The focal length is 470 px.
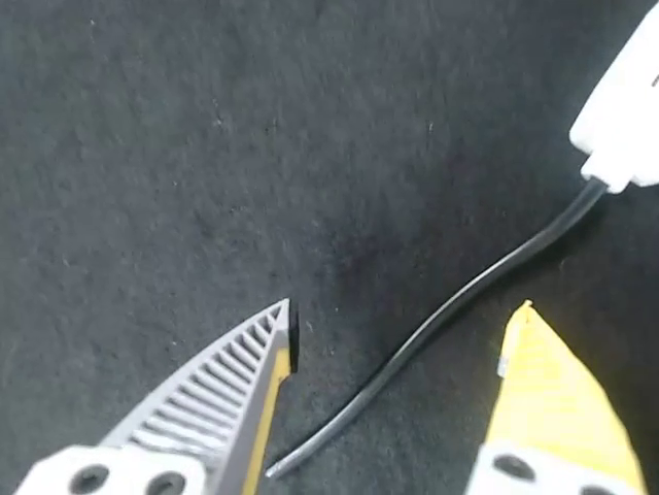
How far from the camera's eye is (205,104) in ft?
0.519

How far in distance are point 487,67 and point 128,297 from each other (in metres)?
0.138

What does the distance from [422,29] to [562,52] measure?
43mm

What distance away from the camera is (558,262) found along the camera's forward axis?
0.140 metres

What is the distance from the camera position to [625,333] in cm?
13.6

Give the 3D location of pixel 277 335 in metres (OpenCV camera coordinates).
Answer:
(-0.010, 0.022, 0.109)

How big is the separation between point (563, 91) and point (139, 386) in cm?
16.3

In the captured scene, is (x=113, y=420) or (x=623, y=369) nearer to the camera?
(x=623, y=369)

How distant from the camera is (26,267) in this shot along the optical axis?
0.164m

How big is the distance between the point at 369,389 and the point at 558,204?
80 mm

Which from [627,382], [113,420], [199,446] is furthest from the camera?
[113,420]

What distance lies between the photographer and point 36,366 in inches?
6.35

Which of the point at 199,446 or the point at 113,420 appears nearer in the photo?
the point at 199,446

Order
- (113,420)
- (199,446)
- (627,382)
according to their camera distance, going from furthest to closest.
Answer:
(113,420) > (627,382) > (199,446)

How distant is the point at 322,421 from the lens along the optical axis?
0.146 meters

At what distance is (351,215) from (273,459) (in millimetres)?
81

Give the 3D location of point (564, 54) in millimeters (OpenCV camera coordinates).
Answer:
(75, -57, 143)

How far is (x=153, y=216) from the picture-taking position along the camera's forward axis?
0.158 m

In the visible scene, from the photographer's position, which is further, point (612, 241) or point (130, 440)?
point (612, 241)

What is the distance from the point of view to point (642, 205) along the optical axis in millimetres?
137

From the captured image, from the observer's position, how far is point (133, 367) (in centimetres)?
15.6

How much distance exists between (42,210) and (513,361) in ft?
0.513

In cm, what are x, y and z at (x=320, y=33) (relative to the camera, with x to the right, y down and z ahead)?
(0.1, -6.8, 15.4)
